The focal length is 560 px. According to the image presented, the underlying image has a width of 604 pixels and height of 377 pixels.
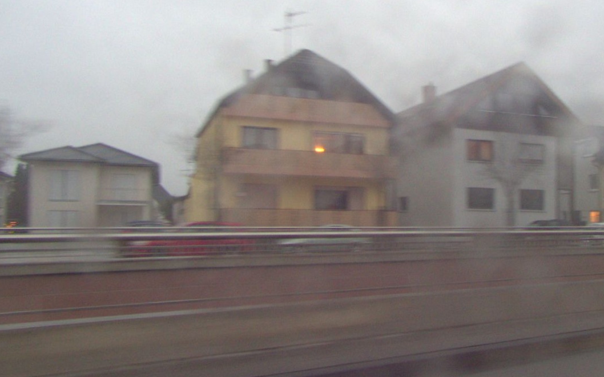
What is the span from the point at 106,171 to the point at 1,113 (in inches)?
1298

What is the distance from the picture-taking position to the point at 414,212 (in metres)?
35.7

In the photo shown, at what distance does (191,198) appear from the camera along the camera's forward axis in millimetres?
44035

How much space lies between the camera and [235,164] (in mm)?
26816

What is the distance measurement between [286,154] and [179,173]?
11161 mm

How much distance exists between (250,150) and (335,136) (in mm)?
5439

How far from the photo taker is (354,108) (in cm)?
2978

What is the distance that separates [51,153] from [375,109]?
27551mm

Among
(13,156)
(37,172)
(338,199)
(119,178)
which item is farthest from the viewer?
(119,178)

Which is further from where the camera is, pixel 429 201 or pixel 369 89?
pixel 429 201

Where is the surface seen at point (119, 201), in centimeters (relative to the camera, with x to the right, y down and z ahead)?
(-1502, 107, 4785)

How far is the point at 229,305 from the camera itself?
1372cm

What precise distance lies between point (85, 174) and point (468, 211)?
1179 inches

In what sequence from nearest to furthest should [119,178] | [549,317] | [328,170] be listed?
1. [549,317]
2. [328,170]
3. [119,178]

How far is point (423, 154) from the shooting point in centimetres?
3507

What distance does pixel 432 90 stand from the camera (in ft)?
133

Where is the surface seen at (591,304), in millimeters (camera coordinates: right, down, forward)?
(3800, 1465, 7050)

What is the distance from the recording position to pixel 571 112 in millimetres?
33816

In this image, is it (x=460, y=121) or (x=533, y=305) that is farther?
(x=460, y=121)

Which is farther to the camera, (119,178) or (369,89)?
(119,178)

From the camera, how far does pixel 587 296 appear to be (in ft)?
23.2

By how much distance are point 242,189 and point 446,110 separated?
12329 mm

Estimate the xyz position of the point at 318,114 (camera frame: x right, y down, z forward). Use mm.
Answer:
(913, -3687, 29204)
